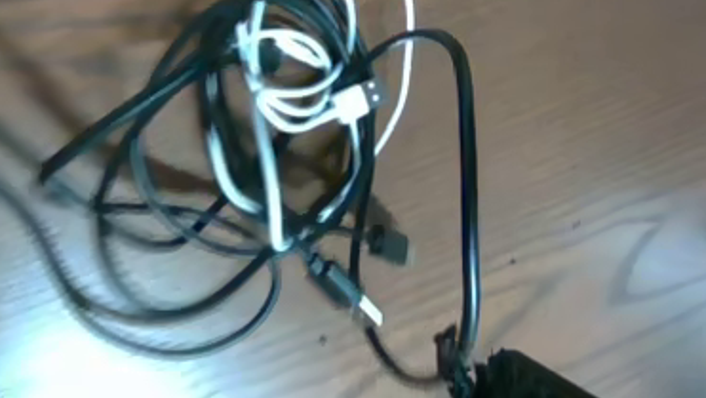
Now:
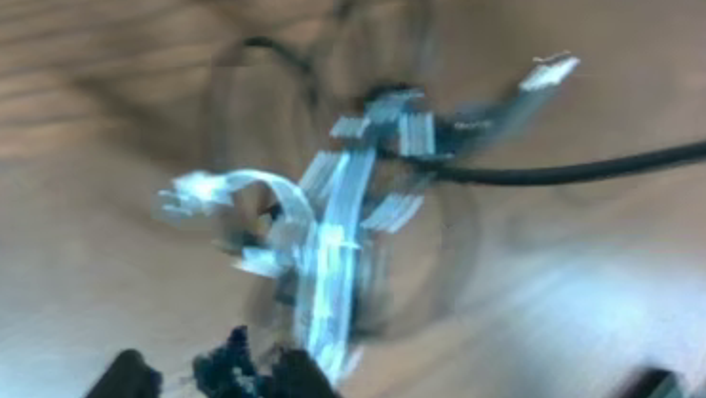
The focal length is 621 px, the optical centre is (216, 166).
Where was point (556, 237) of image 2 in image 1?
out of view
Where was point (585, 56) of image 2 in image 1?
out of view
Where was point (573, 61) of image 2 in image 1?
out of view
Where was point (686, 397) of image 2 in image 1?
out of view
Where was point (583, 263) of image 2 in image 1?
out of view
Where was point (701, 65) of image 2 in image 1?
out of view
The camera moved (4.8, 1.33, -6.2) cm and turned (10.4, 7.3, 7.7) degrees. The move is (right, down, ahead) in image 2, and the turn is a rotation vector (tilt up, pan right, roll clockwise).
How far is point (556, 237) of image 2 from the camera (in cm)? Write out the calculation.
Match in image 1: out of view, so can't triangulate
Estimated depth ~ 52.6 cm
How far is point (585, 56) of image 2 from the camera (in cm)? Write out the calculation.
Match in image 1: out of view, so can't triangulate
Estimated depth ~ 56.7 cm
